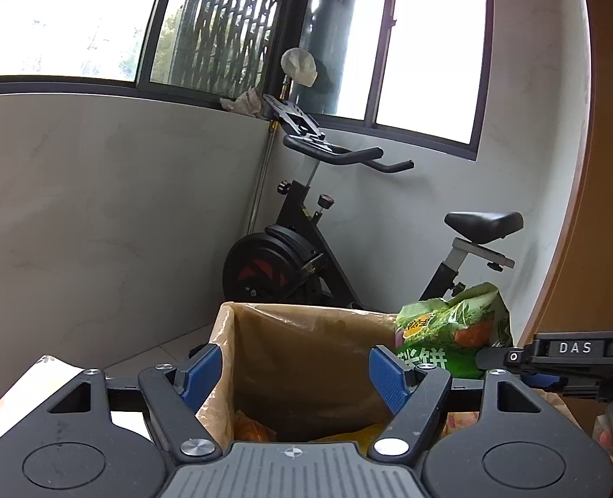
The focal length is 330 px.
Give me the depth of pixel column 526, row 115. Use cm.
Roughly 90.2 cm from the viewpoint.

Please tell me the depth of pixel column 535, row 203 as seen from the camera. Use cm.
92.7 cm.

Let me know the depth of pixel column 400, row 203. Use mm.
It's 1232 mm away.

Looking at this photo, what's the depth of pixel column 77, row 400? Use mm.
That's 69 mm.

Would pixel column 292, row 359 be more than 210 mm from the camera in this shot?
yep

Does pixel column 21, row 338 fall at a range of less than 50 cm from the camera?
nope

